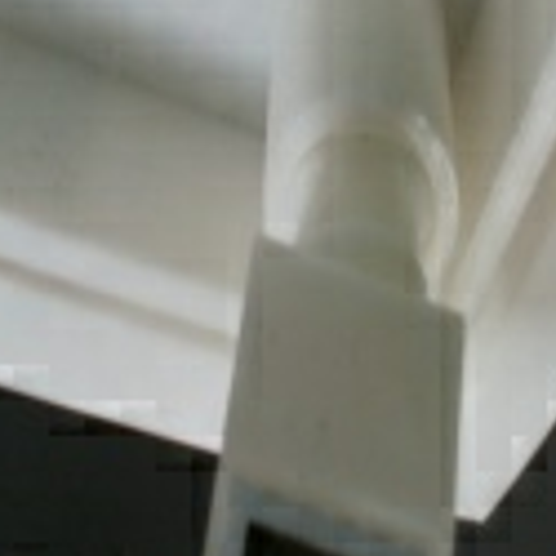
Operator: Work out which of the leg @ <340, 429> and the spot at <504, 455> is closer to the camera.
Robot: The leg @ <340, 429>.
Operator: How far does the camera sit from the spot at <37, 371> in centimeters? Round it.
Robot: Close to 14 centimetres.
Operator: farther from camera: the spot at <420, 215> or the spot at <269, 6>?
Robot: The spot at <269, 6> is the farther one.
Operator: For this image, determine the depth of the spot at <126, 42>. Report lengths in centimeters. Round it.
Robot: It's roughly 13 centimetres from the lens.
Operator: Let me know the depth of the spot at <451, 344>. Report lengths in centimeters. Round it.
Robot: It's 9 centimetres away.
Operator: How far is the spot at <269, 6> from the spot at <504, 455> in centimeters? Round it.
Robot: That's roughly 7 centimetres.
Operator: distance camera the spot at <500, 251>
Report lengths in centimeters. Round it.
Robot: Close to 12 centimetres.
